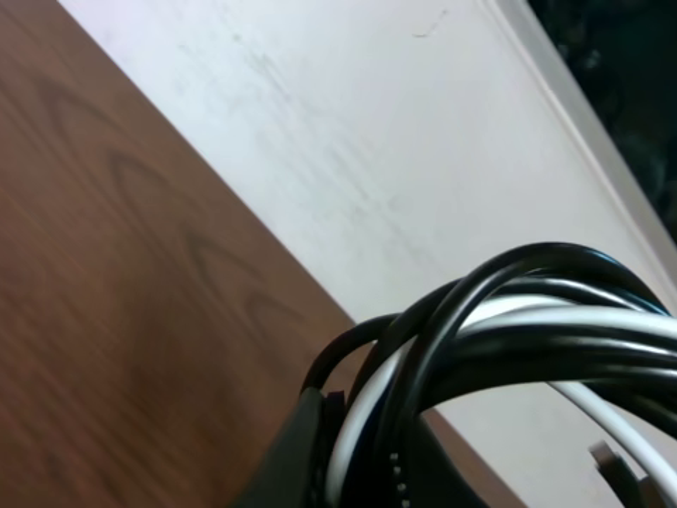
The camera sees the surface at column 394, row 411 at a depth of 76 millimetres.
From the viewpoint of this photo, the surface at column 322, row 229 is 573 millimetres away.
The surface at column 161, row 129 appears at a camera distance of 538 millimetres.
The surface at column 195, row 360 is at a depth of 443 millimetres.
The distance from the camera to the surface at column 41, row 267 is 381 millimetres.
